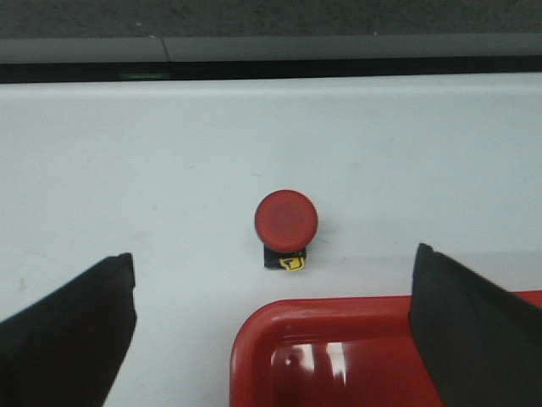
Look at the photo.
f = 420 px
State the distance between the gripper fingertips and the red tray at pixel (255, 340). roughly 151 mm
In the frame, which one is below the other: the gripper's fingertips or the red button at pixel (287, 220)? the gripper's fingertips
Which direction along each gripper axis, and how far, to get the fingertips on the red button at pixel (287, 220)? right: 11 mm, then down: 29 mm, then forward: 116 mm
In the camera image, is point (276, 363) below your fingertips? yes
